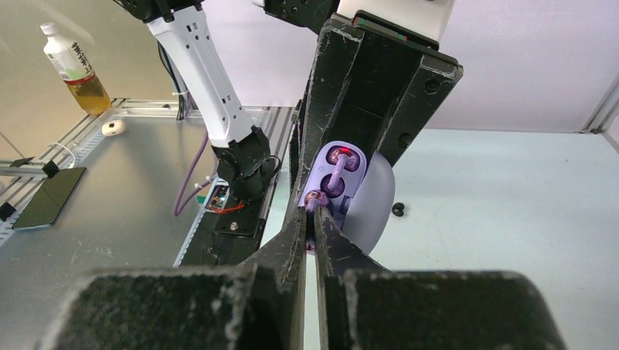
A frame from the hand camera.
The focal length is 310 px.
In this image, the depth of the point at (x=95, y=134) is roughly thirty-one inches.
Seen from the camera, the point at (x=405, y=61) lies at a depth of seven inches.
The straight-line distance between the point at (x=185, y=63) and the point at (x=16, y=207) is twenty inches.
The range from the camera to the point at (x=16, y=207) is twenty-four inches.
